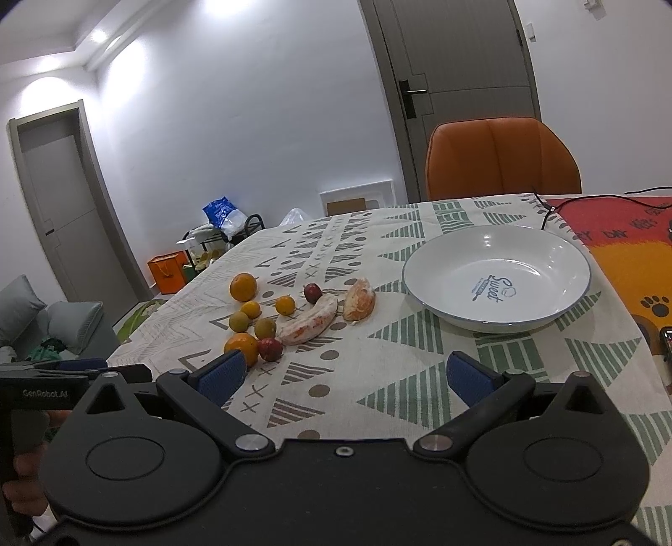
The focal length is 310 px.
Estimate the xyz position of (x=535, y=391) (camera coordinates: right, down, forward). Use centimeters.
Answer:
(5.7, 3.4, 7.6)

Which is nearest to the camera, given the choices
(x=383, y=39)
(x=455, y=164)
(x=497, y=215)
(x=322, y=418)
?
(x=322, y=418)

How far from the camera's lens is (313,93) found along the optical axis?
164.3 cm

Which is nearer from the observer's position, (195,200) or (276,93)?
(276,93)

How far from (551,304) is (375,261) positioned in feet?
0.841

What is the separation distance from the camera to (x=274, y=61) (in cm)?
156.8

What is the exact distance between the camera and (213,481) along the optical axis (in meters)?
0.043

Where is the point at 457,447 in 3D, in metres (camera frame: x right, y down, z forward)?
(0.023, 0.035, 0.054)

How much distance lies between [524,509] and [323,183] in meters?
1.990

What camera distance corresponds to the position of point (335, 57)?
1.498 meters

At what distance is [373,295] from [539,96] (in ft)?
5.760

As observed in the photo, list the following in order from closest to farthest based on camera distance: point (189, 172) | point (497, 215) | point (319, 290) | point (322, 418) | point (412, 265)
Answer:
point (322, 418) < point (412, 265) < point (319, 290) < point (497, 215) < point (189, 172)

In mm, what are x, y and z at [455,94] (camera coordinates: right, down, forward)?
(621, -1021, 1465)

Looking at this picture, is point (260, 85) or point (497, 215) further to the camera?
point (260, 85)

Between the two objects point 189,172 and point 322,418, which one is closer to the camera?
point 322,418

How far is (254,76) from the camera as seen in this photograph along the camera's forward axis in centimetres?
164.0

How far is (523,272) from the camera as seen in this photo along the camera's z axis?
0.326 meters

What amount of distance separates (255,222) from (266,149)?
0.517 m

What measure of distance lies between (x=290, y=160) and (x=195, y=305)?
63.97 inches

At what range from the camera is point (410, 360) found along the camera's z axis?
27.0 cm

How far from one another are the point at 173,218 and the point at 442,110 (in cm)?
217.2

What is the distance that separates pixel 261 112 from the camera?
5.773ft

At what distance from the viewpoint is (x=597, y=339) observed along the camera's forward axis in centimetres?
21.3
